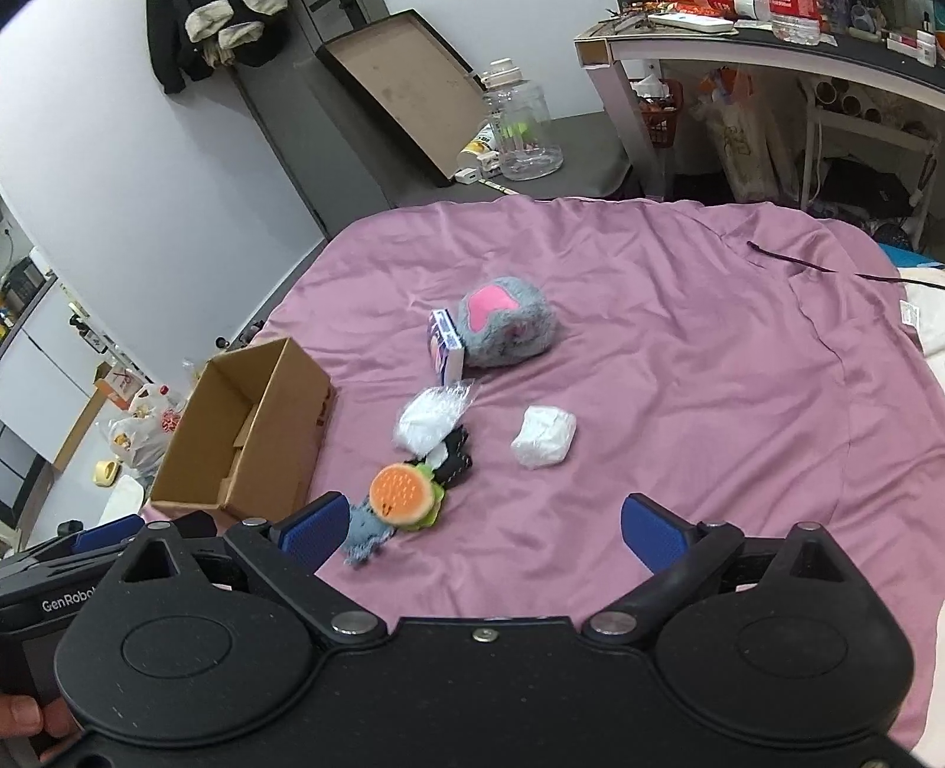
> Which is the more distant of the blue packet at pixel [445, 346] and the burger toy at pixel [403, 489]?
The blue packet
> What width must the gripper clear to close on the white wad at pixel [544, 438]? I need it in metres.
Roughly 0.040 m
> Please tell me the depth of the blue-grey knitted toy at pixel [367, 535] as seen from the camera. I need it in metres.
Roughly 0.336 m
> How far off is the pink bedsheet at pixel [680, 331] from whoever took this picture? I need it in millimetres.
Roughly 368 mm
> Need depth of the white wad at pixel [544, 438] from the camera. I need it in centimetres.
Roughly 32.1 cm
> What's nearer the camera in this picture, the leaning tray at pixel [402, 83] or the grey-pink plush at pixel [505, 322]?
The grey-pink plush
